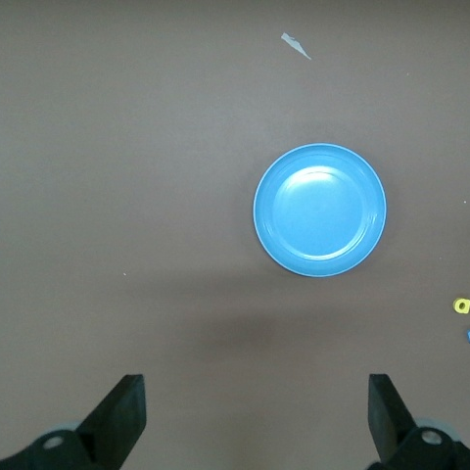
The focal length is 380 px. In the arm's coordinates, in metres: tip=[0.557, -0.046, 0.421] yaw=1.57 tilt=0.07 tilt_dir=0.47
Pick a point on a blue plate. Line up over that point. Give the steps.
Blue plate: at (319, 206)
Going straight down, the gripper lands at: (266, 240)
Offset right in the image ~ 0.082 m
Offset up in the image ~ 0.048 m
Image right, in the arm's axes = (cos(yaw), sin(yaw)) = (cos(1.57), sin(1.57)) = (0.001, 1.000)
Image up, in the arm's axes = (-sin(yaw), cos(yaw)) = (-1.000, 0.001)
Move = offset right * image right + offset up * image up = 0.082 * (0.001, 1.000) + 0.048 * (-1.000, 0.001) = (-0.048, 0.082) m
New position = tip + move = (0.557, -0.046) + (-0.048, 0.082) = (0.509, 0.036) m
Length of the move = sqrt((-0.048)**2 + 0.082**2) = 0.095 m
Already lined up (within 0.02 m)? 0.095 >= 0.02, so no
